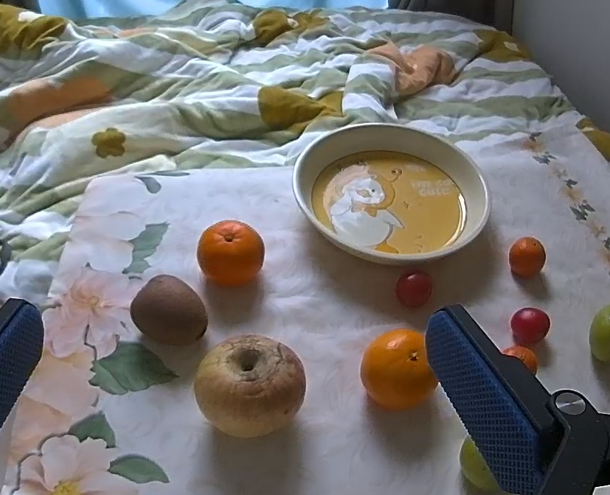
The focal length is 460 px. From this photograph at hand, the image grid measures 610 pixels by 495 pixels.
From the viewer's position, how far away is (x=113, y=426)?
299 millimetres

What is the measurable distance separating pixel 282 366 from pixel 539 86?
3.307 feet

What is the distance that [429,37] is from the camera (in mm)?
1158

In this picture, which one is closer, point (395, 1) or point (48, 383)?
point (48, 383)

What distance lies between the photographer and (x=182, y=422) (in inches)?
12.12

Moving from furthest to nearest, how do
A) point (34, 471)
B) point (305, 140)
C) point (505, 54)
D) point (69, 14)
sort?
point (69, 14)
point (505, 54)
point (305, 140)
point (34, 471)

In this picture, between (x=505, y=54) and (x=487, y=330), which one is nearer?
(x=487, y=330)

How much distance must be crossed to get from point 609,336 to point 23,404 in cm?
47.6

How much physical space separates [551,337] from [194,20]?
3.929 feet

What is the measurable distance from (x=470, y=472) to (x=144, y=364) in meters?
0.254

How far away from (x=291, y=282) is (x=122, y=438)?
0.193 meters

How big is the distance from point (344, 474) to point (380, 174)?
0.311m

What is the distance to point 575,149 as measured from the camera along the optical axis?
1.732 ft

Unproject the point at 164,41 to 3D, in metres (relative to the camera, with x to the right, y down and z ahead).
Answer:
(-0.327, -0.485, 0.958)

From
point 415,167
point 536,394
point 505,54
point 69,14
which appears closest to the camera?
point 536,394

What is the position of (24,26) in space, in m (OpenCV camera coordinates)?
(-0.686, -0.532, 0.867)

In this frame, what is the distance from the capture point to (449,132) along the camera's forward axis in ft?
2.917

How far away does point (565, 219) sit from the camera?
0.451 meters

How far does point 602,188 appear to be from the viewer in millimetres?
479

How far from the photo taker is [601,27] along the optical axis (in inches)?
35.89

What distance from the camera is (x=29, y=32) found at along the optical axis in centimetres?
86.7

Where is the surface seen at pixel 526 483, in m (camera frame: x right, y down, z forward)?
(0.043, 0.046, 0.070)

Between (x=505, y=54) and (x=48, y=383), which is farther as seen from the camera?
(x=505, y=54)
